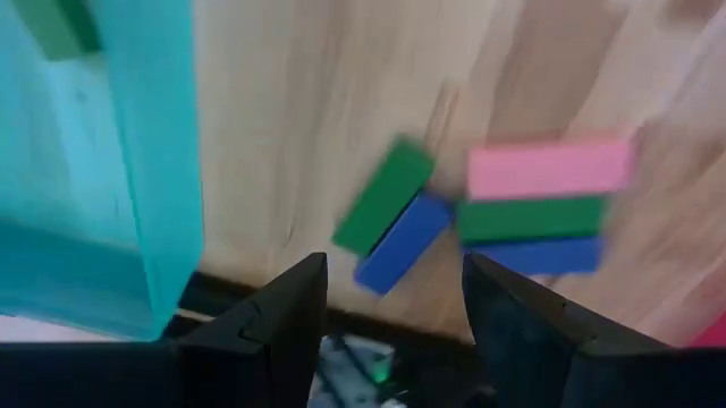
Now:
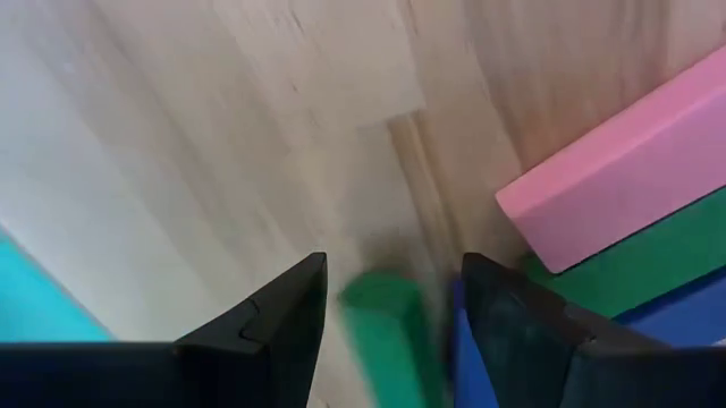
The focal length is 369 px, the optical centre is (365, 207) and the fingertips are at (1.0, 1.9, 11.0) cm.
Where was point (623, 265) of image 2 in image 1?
[516, 212]
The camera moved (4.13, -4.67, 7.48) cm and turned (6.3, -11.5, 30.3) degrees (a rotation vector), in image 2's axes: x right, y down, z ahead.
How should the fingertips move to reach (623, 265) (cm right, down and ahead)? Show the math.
In image 1: (516, 212)
Lens distortion: small
With the camera's turn undone = (516, 212) rotated by (-6.3, 11.5, -30.3) degrees = (597, 148)
Shift in y = 148 - 265 = -117 px
Pixels from centre = 148 - 207 = -59 px
Depth = (focal length × move down - pixels from centre × move ahead) / shift = (369 × (-4.67) - (-59) × 7.48) / (-117) = (-1723.23 - (-441.32)) / (-117) = -1281.91 / (-117) = 11.0 cm
Right of the camera = (x - centre x) × depth / focal length = (623 - 365) × 11.0 / 369 = 7.7 cm
Down from the camera = (y - centre y) × depth / focal length = (265 - 207) × 11.0 / 369 = 1.7 cm
Offset = (right, down, depth) - fingertips = (7.7, 1.7, 11.0) - (1.0, 1.9, 11.0) = (6.7, -0.2, 0.0) cm
If I closed now, would that point be between the fingertips? no
